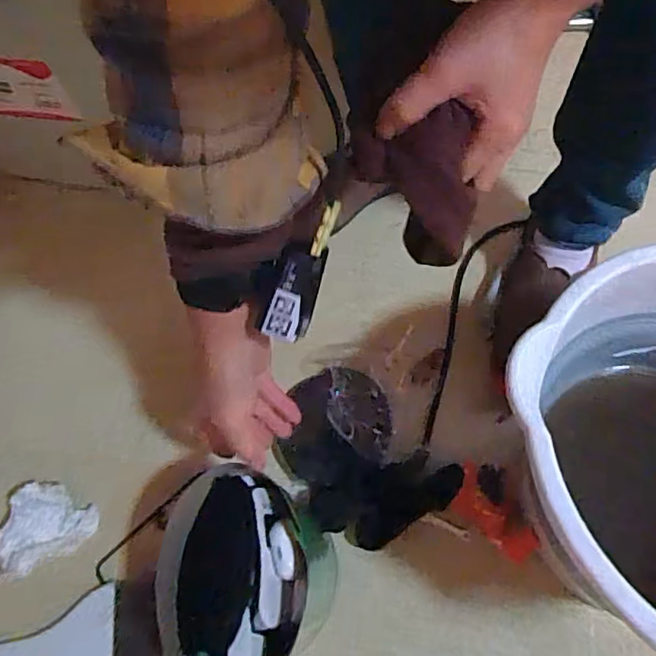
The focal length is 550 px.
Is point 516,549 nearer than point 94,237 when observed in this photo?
Yes

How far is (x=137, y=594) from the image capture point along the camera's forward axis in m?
0.54

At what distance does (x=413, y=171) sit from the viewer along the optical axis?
1.018ft

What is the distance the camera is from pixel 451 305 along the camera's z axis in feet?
2.08

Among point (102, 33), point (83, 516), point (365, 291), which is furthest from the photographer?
point (365, 291)

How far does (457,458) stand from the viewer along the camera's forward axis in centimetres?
55.8

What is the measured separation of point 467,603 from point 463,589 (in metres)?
0.01

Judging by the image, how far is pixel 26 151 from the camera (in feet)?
2.54

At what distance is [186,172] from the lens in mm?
281

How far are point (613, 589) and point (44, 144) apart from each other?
84.1 cm

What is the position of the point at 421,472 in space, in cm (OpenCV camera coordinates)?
(9.4, 13.6, 55.4)

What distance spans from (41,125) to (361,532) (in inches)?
27.10

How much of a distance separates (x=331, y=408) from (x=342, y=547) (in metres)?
0.12

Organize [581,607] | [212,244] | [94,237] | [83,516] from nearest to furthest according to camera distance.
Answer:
[212,244] < [581,607] < [83,516] < [94,237]

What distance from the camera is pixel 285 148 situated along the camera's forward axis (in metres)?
0.29

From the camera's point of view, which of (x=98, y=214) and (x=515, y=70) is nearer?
(x=515, y=70)

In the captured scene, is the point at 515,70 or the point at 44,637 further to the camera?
the point at 44,637

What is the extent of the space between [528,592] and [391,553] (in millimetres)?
126

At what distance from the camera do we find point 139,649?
521mm

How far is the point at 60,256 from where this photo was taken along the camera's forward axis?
757 mm

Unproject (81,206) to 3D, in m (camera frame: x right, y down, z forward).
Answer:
(-0.337, -0.174, 0.778)

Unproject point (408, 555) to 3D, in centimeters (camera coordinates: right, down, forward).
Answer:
(7.7, 20.2, 53.1)

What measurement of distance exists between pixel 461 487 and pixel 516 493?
0.171ft
